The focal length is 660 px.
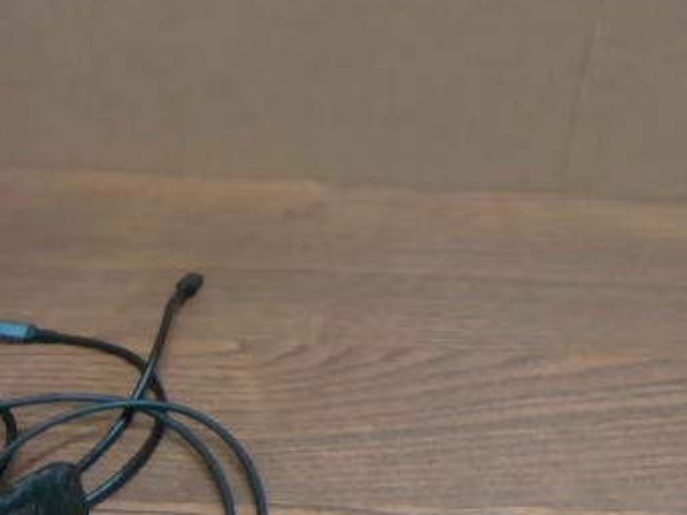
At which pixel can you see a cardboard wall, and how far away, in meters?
(374,47), 0.567 meters

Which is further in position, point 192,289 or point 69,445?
point 192,289

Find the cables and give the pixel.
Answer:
(154, 362)

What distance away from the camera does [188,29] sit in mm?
575

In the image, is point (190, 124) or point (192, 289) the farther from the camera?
point (190, 124)

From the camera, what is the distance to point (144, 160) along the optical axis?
63.4cm

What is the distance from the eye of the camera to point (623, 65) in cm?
55.5

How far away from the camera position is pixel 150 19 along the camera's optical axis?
573 millimetres

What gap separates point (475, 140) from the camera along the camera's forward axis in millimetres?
597

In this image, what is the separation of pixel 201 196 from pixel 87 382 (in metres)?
0.25

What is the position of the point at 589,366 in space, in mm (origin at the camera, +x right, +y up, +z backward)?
(149, -66, -384)

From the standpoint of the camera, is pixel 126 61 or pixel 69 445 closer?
pixel 69 445

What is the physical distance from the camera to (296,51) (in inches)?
22.65

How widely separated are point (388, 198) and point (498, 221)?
0.10 meters

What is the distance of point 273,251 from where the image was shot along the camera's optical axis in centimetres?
50.6

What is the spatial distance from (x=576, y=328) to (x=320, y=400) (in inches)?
7.04

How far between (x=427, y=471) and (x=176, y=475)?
0.12m

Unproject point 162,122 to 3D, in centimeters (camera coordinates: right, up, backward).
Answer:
(-16.1, 12.2, -61.5)

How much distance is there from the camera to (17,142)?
0.64m
